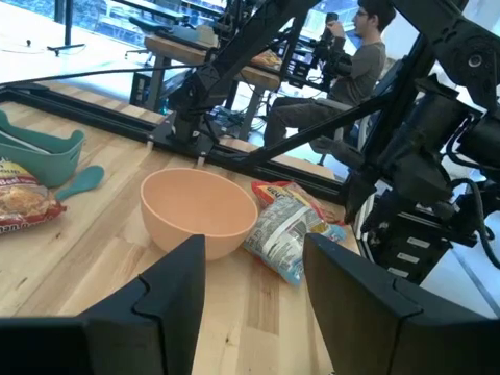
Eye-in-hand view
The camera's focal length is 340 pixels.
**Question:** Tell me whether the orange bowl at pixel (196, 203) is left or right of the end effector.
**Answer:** Left.

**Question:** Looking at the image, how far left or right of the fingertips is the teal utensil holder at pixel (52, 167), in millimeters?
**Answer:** Left: 254 mm.

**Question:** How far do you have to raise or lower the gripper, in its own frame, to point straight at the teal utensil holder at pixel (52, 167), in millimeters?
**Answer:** Down: 71 mm.

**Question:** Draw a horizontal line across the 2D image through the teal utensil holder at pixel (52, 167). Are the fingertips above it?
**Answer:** No.

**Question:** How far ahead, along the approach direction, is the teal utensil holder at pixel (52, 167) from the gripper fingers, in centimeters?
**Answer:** 34.6 cm.

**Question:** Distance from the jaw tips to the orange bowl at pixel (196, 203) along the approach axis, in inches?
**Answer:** 13.9 in.

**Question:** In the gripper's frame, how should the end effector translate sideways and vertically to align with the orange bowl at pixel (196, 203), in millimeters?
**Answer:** Left: 59 mm and down: 127 mm.

